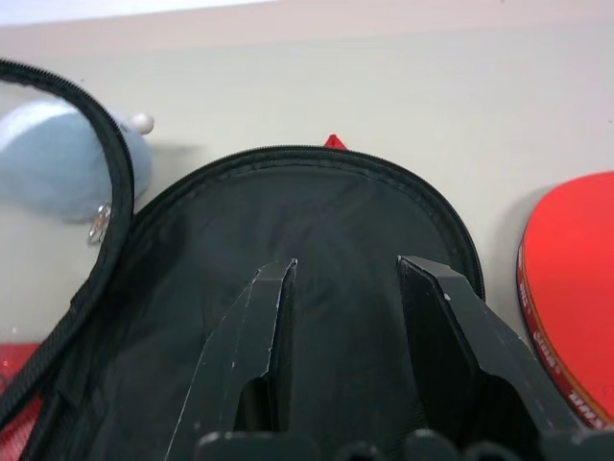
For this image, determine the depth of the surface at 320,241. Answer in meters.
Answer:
Around 0.189m
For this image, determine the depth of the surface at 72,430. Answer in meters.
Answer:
Around 0.148m
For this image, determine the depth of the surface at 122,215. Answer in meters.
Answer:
Around 0.180m
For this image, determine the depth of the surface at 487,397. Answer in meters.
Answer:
Around 0.061m
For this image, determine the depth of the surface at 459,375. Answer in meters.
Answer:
Around 0.066m
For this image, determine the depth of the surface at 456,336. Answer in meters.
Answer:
Around 0.067m
